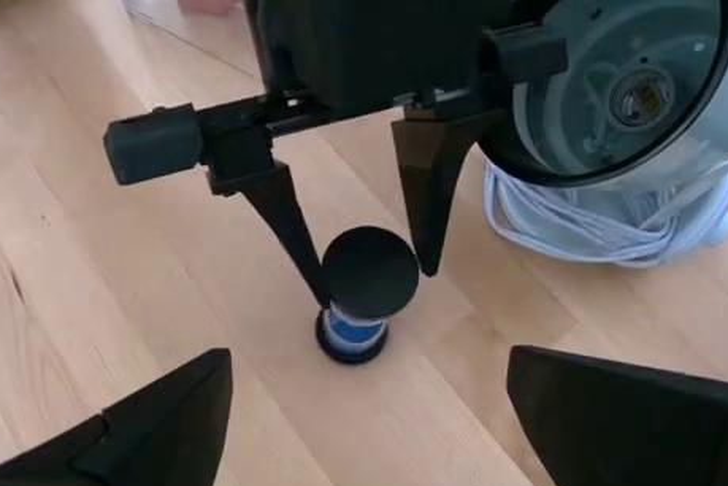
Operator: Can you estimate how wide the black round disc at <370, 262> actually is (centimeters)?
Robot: about 4.2 centimeters
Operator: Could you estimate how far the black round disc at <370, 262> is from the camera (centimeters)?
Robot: about 23.8 centimeters
